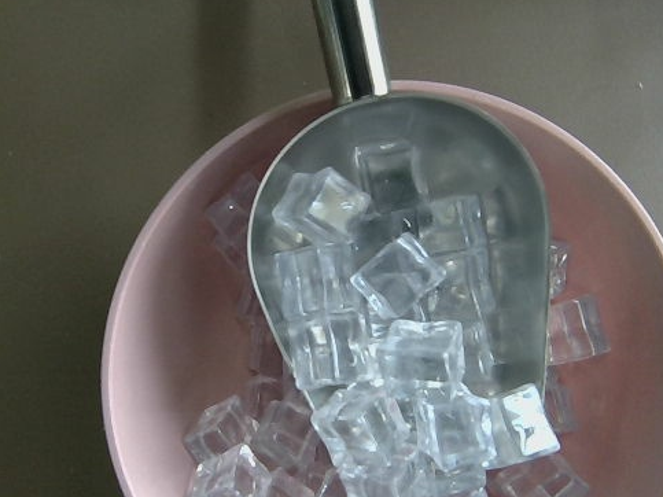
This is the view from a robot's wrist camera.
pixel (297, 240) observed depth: 22 cm
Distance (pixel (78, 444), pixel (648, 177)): 31 cm
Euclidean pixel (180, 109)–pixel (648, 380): 24 cm
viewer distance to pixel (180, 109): 31 cm
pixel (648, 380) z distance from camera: 24 cm
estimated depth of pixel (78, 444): 30 cm
